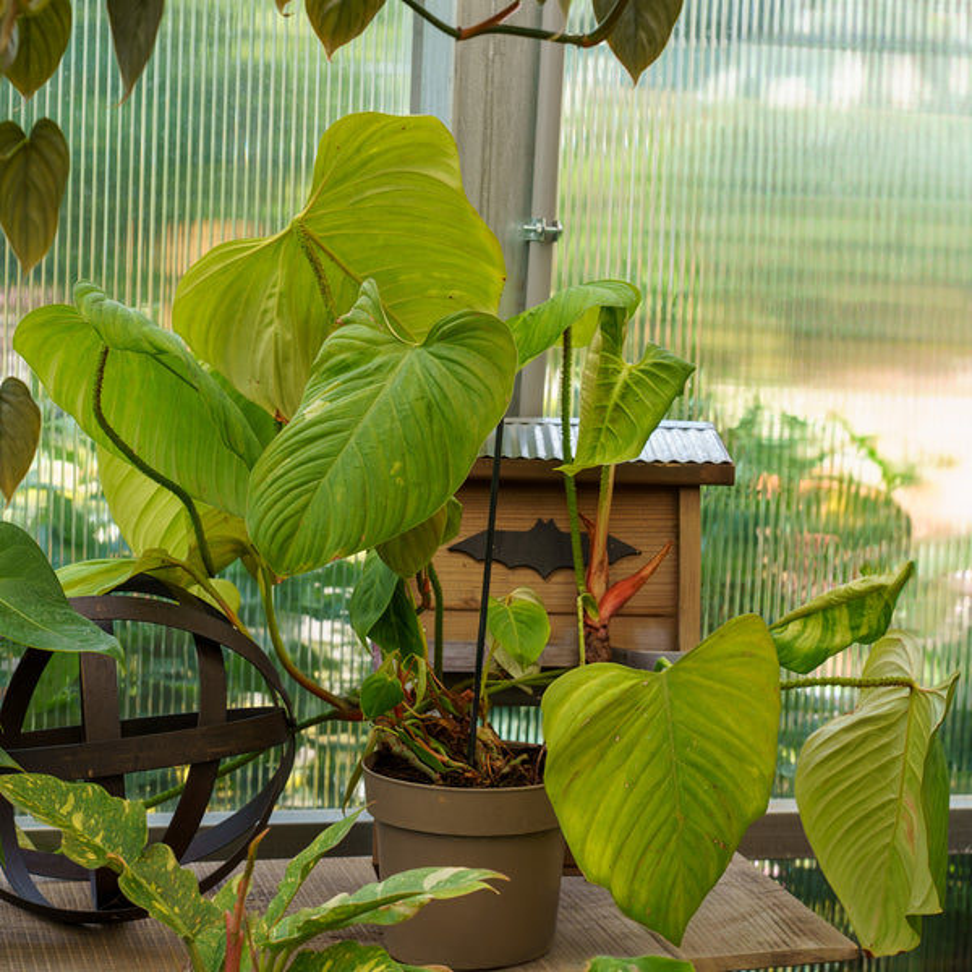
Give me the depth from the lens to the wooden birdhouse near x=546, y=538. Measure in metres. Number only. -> 1.55
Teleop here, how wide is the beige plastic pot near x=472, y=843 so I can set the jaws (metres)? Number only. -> 0.15
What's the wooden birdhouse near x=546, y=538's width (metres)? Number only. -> 0.21
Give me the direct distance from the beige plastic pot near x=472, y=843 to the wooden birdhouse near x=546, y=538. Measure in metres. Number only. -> 0.37
